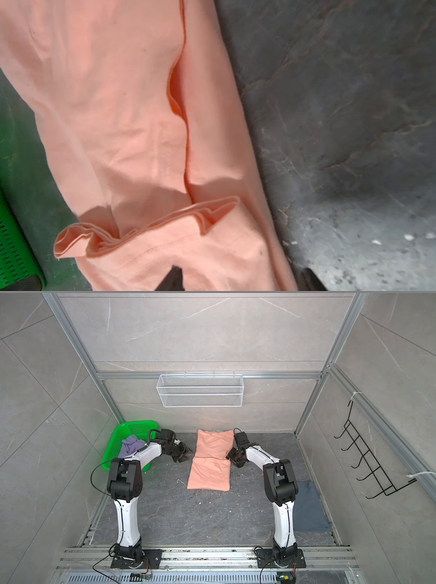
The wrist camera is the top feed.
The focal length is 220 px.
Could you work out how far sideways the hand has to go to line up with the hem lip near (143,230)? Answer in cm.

I'd say 6.3 centimeters left.

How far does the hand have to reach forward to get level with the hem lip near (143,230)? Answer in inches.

Something like 1.9 inches.

